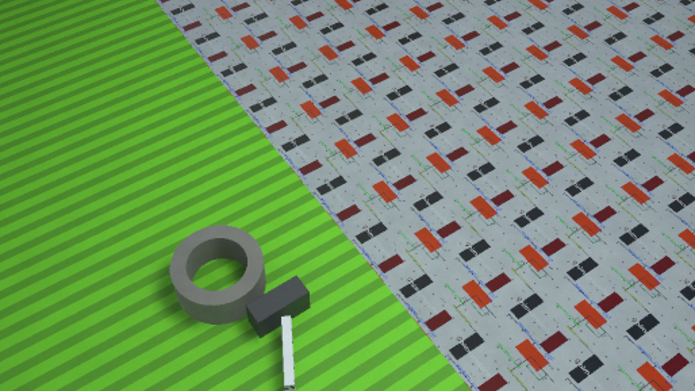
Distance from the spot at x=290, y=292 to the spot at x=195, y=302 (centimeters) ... 11 centimeters
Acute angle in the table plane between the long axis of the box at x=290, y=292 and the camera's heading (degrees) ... 53°
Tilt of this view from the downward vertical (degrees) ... 38°
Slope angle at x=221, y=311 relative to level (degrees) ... 89°
